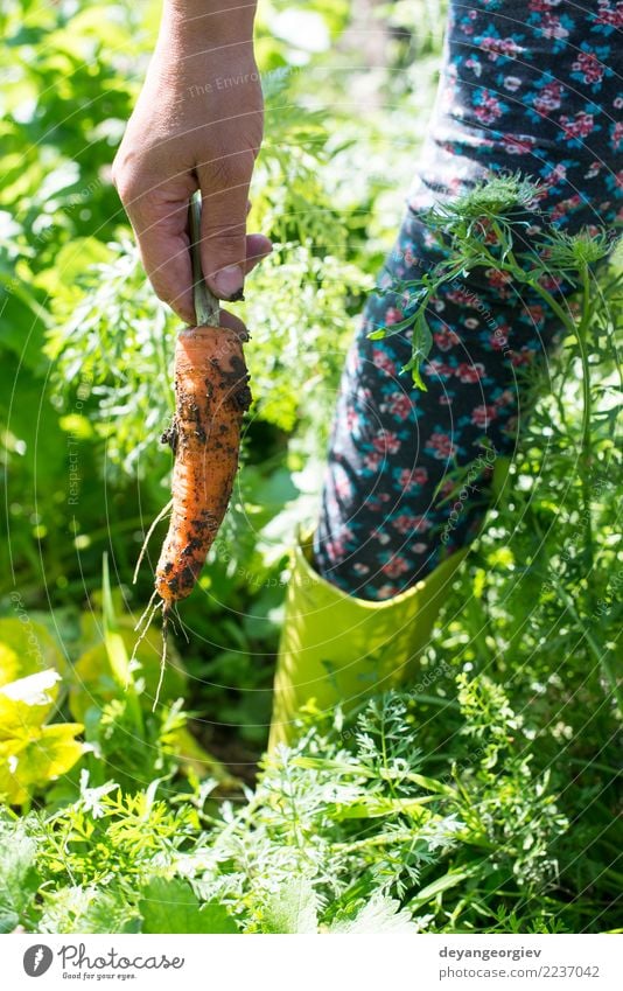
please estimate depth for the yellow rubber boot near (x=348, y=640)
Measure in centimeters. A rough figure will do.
102 centimeters from the camera.

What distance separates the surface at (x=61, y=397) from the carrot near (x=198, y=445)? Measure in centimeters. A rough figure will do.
Looks like 30 centimeters.

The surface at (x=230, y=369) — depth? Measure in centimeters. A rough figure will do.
It's roughly 92 centimeters from the lens.

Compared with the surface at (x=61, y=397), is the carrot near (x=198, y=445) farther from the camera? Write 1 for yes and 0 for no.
0

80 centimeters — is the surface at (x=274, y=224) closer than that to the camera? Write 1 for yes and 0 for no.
0

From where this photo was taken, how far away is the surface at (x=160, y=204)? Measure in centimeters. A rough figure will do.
Depth: 85 centimeters.

